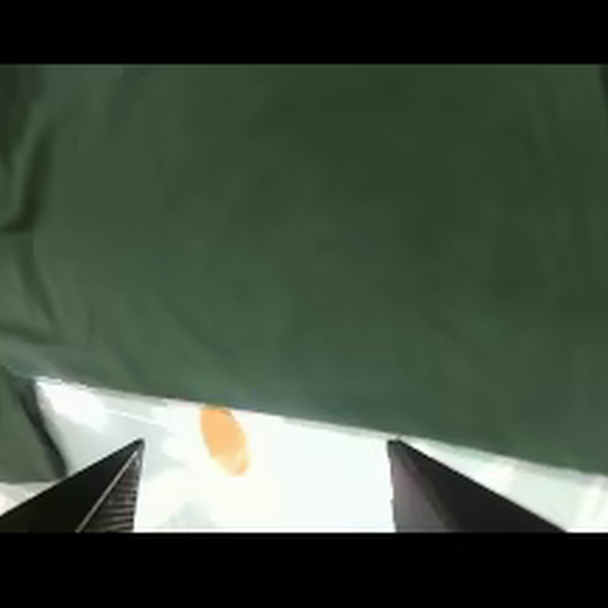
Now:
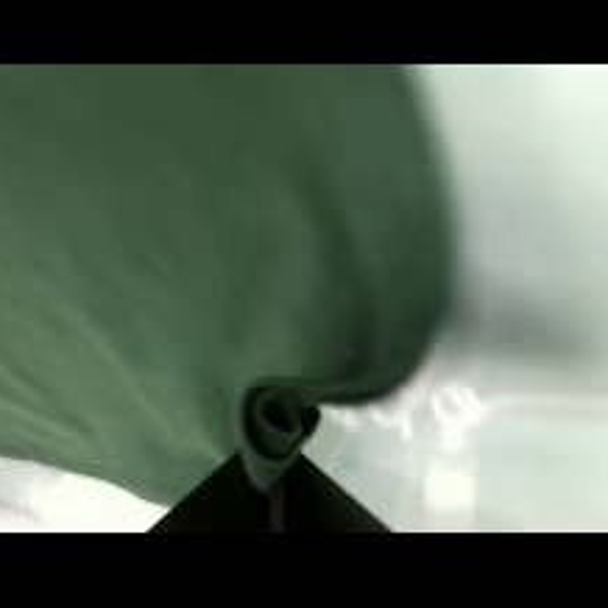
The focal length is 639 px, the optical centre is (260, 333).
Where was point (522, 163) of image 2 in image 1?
out of view
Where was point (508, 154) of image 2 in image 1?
out of view
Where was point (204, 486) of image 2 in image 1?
on the gripper
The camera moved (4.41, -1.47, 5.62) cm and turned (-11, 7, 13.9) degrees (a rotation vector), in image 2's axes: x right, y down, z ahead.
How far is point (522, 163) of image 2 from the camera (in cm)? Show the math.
In image 1: out of view, so can't triangulate
Estimated depth ≈ 12.8 cm
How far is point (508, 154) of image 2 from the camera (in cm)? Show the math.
In image 1: out of view, so can't triangulate
Estimated depth ≈ 12.8 cm
